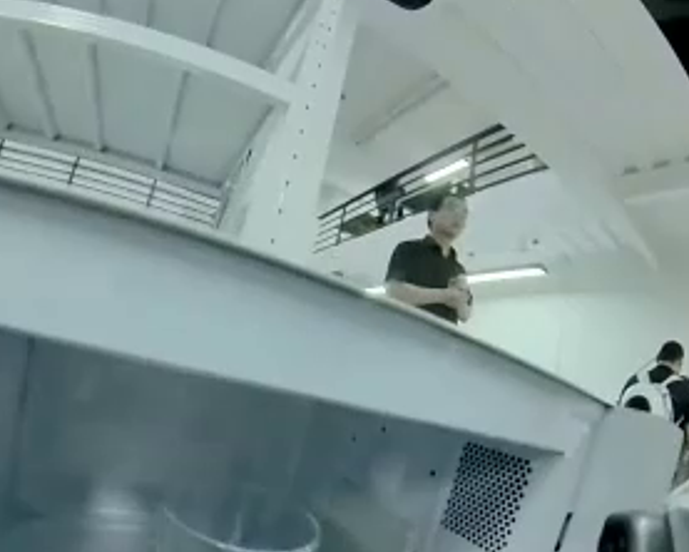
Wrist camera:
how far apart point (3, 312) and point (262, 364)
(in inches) Looks like 2.4 in.
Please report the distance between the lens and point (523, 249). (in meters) Point (523, 249) sits about 4.321 m away.
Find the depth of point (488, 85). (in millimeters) 2072 mm.
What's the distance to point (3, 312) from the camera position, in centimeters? About 6.1 cm.
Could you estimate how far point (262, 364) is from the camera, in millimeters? That's 90 mm.
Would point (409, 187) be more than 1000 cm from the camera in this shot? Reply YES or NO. NO
